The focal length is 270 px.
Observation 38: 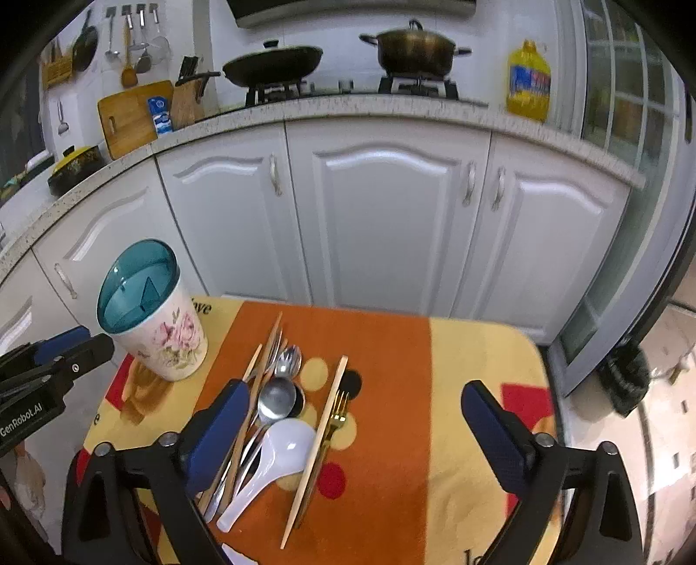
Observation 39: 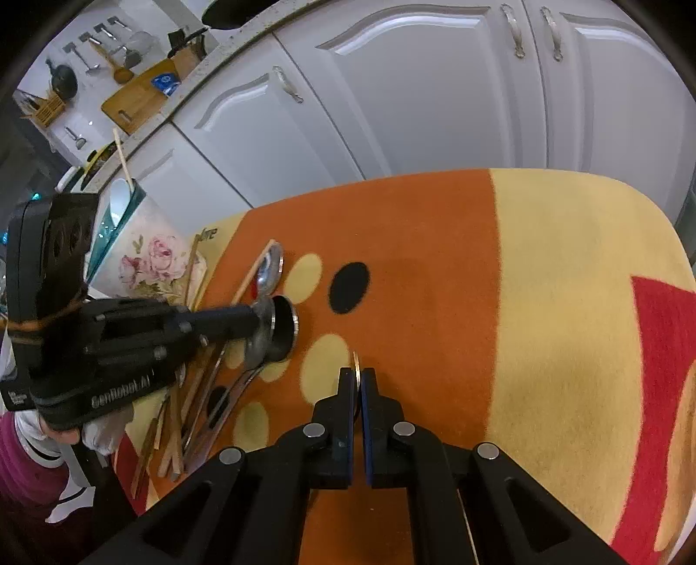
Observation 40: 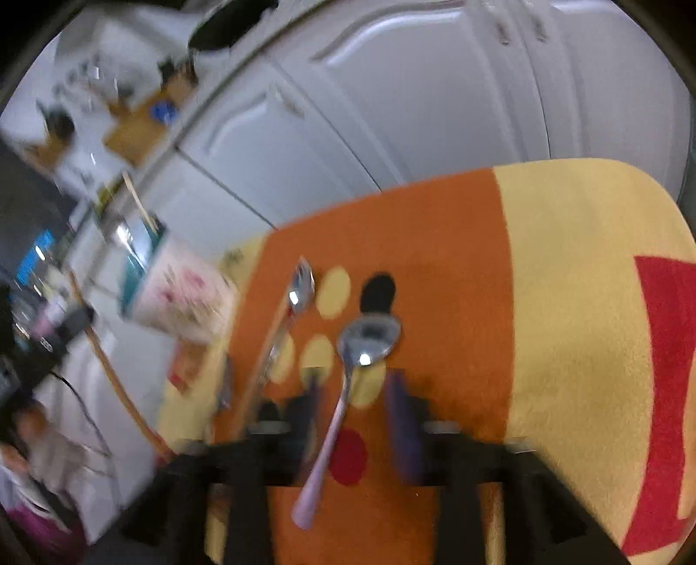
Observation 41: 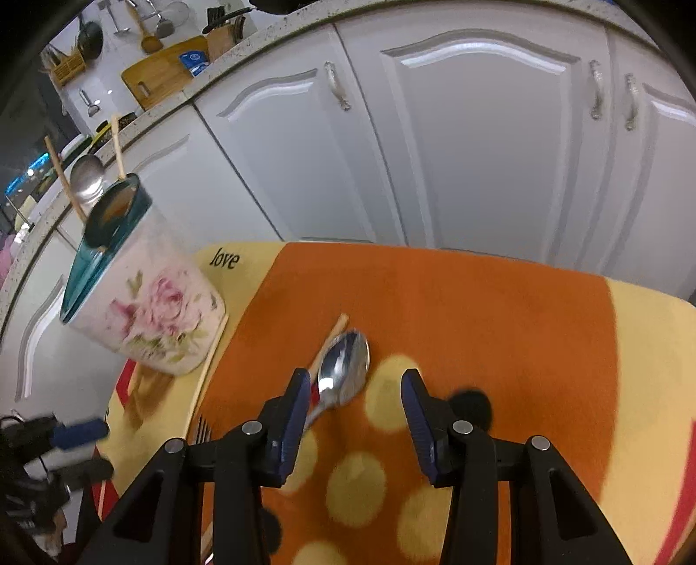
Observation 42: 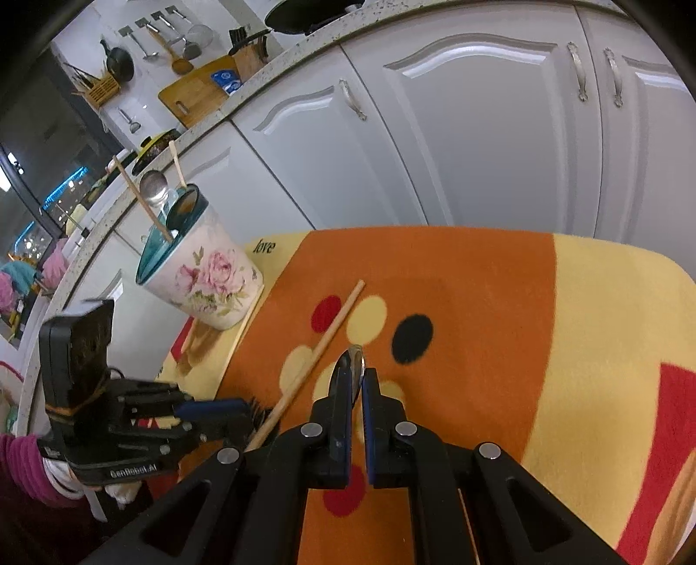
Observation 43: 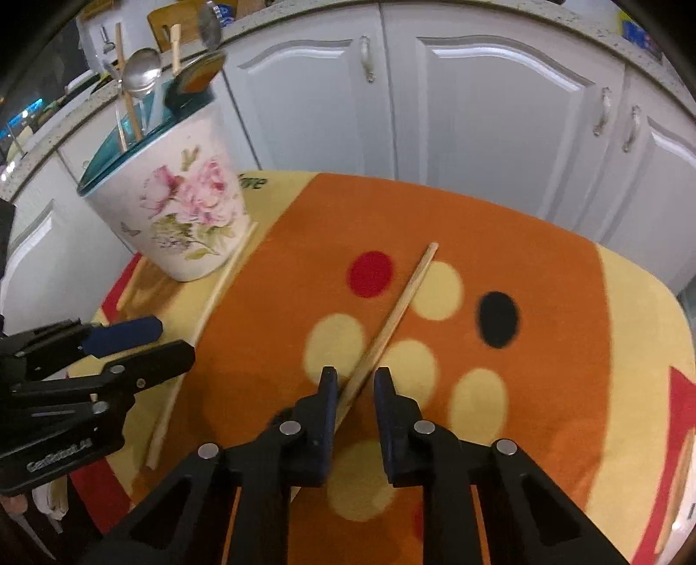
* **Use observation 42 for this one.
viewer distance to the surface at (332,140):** 566 mm
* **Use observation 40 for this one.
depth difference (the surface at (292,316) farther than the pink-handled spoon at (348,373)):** 58 mm
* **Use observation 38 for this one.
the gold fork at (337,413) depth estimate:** 253 mm
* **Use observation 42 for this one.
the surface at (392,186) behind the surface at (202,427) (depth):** 473 mm
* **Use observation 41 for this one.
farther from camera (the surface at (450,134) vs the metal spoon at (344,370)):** the surface at (450,134)
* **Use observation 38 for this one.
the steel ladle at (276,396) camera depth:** 255 mm
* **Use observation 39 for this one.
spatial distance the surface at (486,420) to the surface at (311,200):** 224 mm
